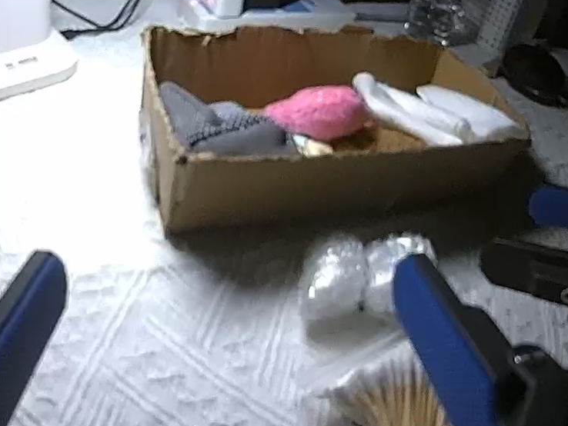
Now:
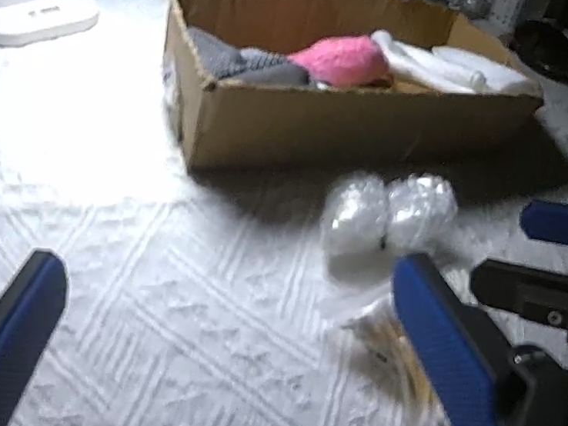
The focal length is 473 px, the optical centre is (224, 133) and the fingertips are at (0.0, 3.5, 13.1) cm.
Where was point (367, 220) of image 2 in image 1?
[345, 286]
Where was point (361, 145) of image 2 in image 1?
[342, 201]
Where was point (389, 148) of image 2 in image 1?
[370, 202]
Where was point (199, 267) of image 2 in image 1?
[177, 335]
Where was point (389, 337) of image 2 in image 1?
[364, 405]
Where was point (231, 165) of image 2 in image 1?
[209, 226]
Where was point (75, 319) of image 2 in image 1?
[58, 391]
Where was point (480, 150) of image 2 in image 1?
[467, 193]
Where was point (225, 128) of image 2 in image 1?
[200, 196]
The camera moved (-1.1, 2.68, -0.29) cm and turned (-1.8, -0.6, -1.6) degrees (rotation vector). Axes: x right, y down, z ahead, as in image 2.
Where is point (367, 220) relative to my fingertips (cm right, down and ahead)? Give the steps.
In image 1: (345, 286)
Lens distortion: too large to triangulate
Depth: about 21.9 cm
Right of the camera: about 6.9 cm
Down from the camera: about 4.2 cm
Offset = (right, down, depth) - fingertips = (6.9, 4.2, 21.9) - (0.0, 3.5, 13.1) = (6.9, 0.7, 8.8) cm
Between the fingers? no
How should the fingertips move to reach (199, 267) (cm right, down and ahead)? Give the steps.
In image 1: (177, 335)
Lens distortion: too large to triangulate
Depth: about 21.8 cm
Right of the camera: about -1.2 cm
Down from the camera: about 6.4 cm
Offset = (right, down, depth) - fingertips = (-1.2, 6.4, 21.8) - (0.0, 3.5, 13.1) = (-1.2, 2.9, 8.7) cm
Between the fingers? no
